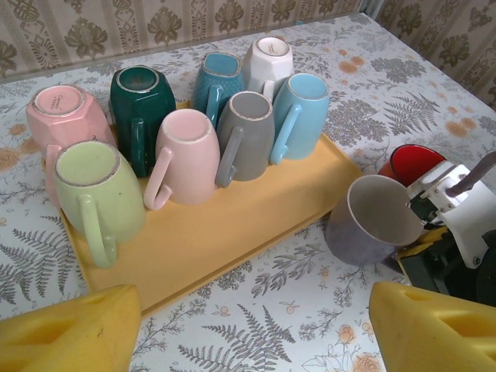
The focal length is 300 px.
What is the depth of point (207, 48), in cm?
59.1
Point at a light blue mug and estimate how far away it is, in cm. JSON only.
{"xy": [302, 100], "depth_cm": 37.8}
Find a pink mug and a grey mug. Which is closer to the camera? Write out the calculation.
Pink mug: at (187, 150), depth ~ 31.8 cm
Grey mug: at (245, 128), depth ~ 35.1 cm
Compare the depths: 31.8 < 35.1
Closer to the camera: pink mug
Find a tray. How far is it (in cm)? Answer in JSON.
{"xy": [187, 246], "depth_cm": 35.7}
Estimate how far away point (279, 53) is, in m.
0.42
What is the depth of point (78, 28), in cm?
50.1
